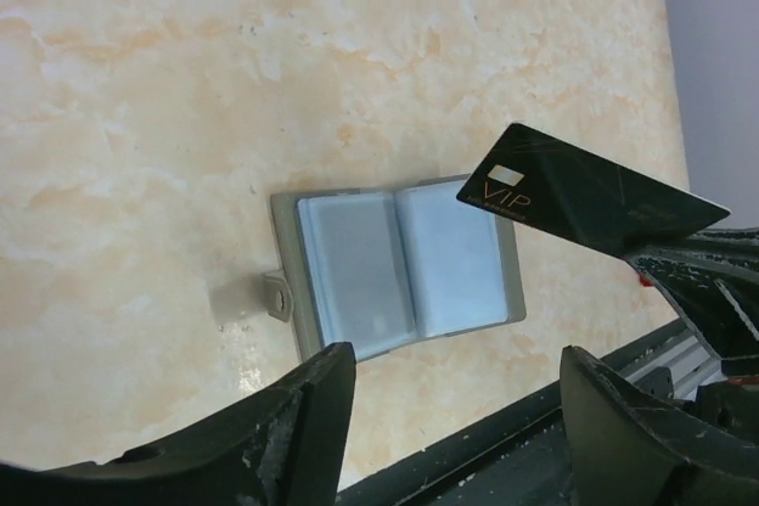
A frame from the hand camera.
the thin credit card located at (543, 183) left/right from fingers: right by 1.2 inches
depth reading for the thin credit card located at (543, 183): 7.3 inches
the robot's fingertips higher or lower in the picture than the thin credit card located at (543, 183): lower
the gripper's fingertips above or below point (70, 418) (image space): above
